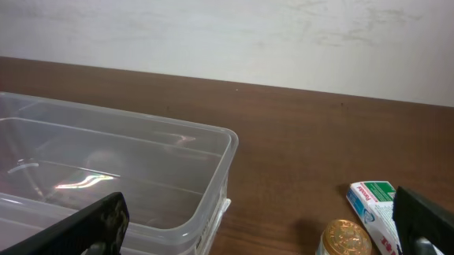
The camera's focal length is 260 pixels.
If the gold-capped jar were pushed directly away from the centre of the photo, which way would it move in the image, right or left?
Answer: right
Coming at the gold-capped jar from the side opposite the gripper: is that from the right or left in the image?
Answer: right
